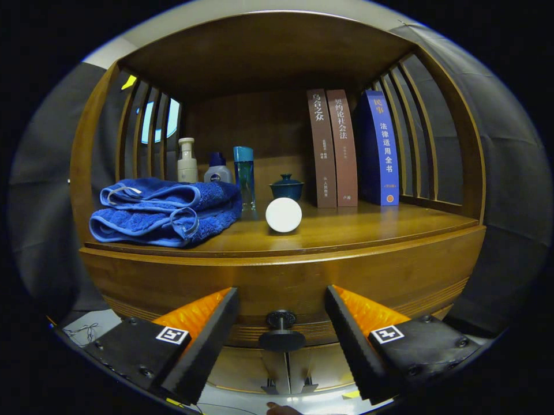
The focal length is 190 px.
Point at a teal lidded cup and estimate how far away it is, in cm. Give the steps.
Location: (287, 187)
Opposite edges: (270, 185), (302, 188)
Span in pixels = √((302 − 270)² + (188 − 185)²) = 32 px
Physical span ≈ 6.4 cm
Distance from the camera = focal length × physical span / span in pixels = 190 × 6.4 / 32 = 38.0 cm
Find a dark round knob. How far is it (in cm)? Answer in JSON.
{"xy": [280, 335], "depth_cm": 9.7}
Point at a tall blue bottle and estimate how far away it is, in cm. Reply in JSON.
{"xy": [245, 177], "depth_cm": 35.4}
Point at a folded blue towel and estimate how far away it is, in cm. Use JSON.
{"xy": [166, 211], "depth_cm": 15.6}
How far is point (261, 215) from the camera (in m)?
0.299
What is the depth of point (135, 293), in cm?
13.1
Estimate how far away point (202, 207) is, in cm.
18.0
